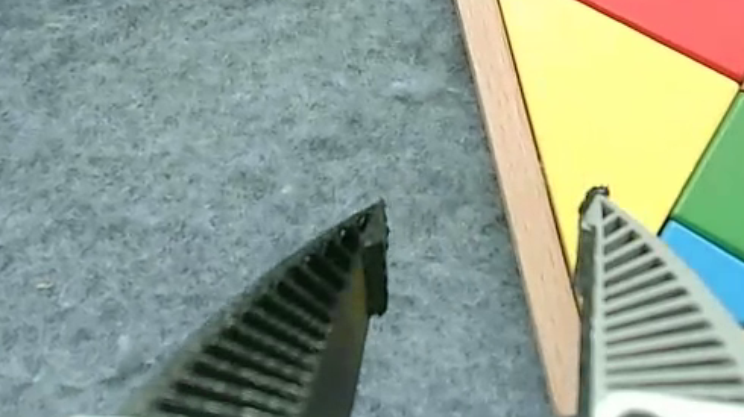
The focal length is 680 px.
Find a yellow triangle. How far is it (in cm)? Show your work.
Pixel: (626, 111)
Edge pixels: (528, 116), (709, 69)
Size in pixels = sqrt((709 - 528)**2 + (116 - 69)**2) = 187 px
Physical size ~ 4.4 cm
Depth = focal length * physical size / size in pixels = 680 * 4.4 / 187 = 16.0 cm
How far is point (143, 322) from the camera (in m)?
0.167
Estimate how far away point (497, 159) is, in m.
0.163
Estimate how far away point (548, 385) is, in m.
0.146
